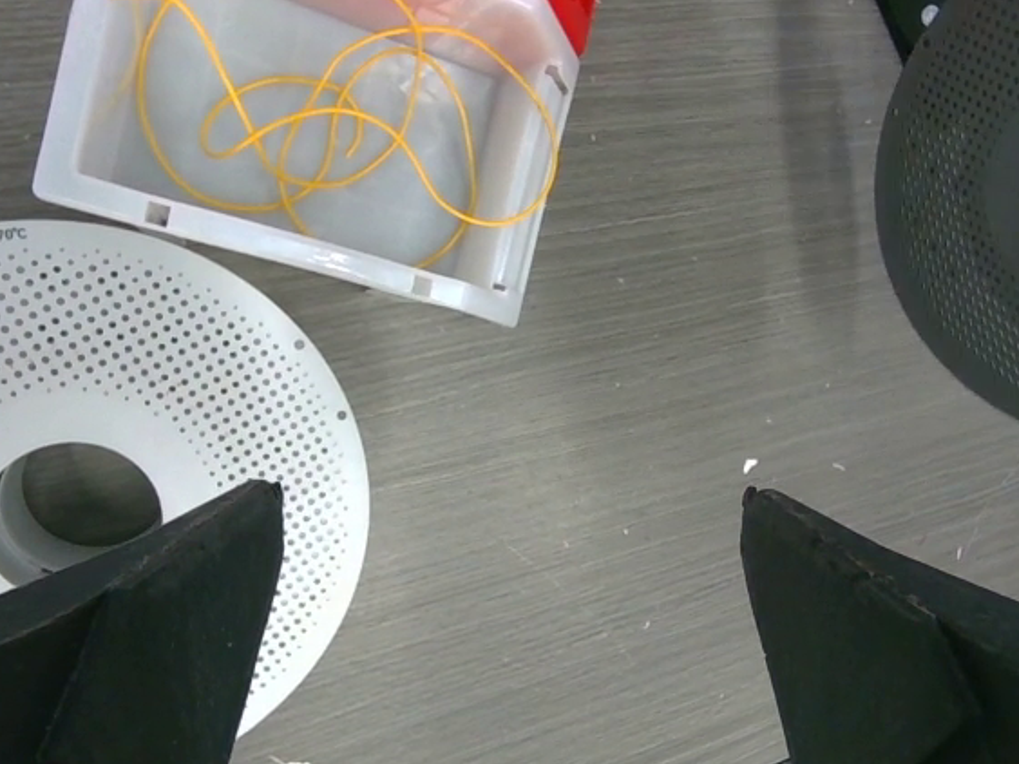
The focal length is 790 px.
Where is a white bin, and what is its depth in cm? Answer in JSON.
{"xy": [281, 243], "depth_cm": 26.2}
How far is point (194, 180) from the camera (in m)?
0.317
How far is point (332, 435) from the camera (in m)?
0.288
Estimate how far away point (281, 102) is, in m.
0.326
